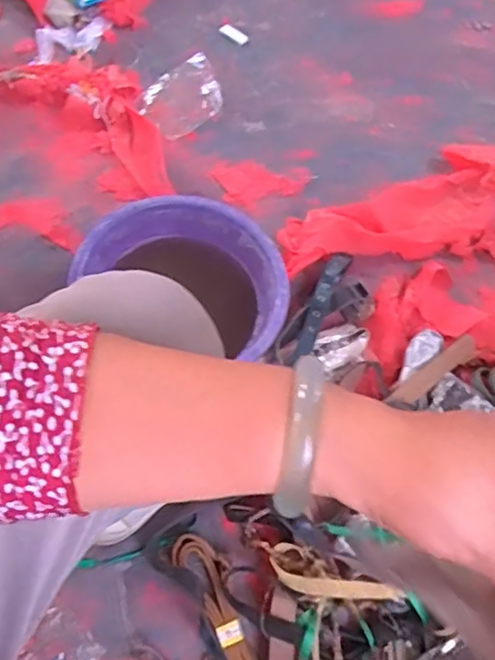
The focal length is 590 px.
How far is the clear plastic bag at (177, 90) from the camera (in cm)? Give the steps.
Opposite edges: (140, 112), (211, 65)
True span ≈ 16.0 cm
Span in the image = √((211 - 140)² + (112 - 65)²) = 85 px
Depth = focal length × true span / span in the image = 590 × 16.0 / 85 = 111.1 cm
